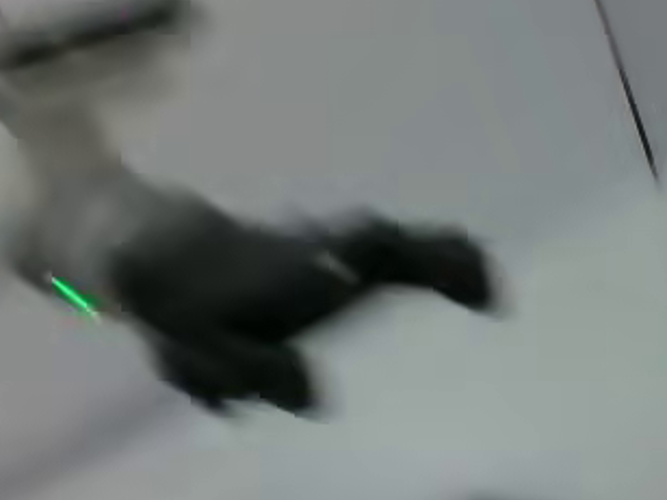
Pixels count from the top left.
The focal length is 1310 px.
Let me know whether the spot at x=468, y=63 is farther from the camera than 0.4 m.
Yep.
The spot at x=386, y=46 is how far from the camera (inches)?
Roughly 37.1 in.
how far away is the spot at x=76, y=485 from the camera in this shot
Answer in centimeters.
Roughly 89.3 cm.
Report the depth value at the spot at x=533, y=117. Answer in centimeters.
Roughly 98.6 cm.
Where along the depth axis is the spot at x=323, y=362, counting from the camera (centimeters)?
Roughly 92.6 cm.
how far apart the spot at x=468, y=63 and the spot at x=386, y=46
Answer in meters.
Roughly 0.065 m.
